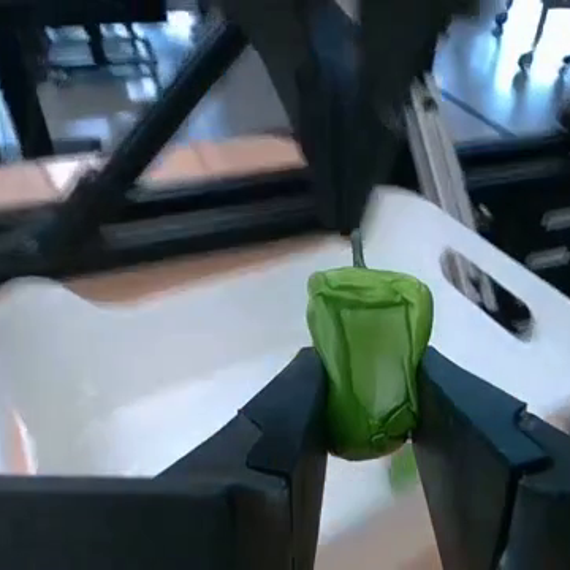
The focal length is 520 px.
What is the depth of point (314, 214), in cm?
37.3
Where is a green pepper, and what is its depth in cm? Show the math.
Location: (369, 306)
Endpoints: (369, 269), (369, 458)
Size in the image = 458 − 269 = 189 px
Actual size ≈ 3.6 cm
Distance from the camera = focal length × actual size ÷ size in the image = 520 × 3.6 ÷ 189 = 9.9 cm
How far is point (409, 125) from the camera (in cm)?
33.2
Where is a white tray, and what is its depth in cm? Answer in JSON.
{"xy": [119, 380], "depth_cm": 23.9}
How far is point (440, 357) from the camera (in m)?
0.098
